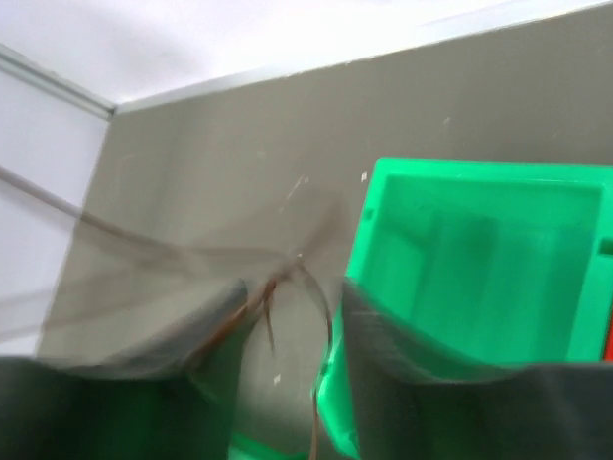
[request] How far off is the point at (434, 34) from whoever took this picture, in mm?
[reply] 336 millimeters from the camera.
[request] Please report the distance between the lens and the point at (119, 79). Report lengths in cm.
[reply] Somewhere near 63 centimeters.
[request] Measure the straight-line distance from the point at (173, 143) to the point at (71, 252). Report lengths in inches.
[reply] About 11 inches apart.
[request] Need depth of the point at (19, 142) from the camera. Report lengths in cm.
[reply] I'd say 66 centimeters.
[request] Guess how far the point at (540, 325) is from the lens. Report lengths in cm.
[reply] About 22 centimeters from the camera.
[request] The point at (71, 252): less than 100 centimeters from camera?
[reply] yes
